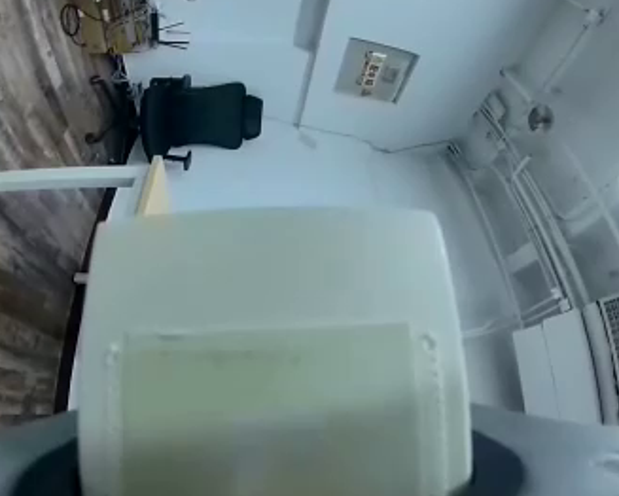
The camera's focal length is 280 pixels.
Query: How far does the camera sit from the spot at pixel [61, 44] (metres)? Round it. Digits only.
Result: 1.0
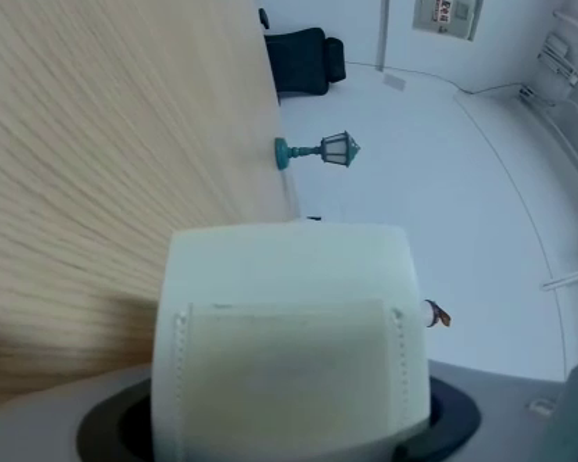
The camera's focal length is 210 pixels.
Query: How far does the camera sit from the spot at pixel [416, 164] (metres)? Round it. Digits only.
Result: 1.1
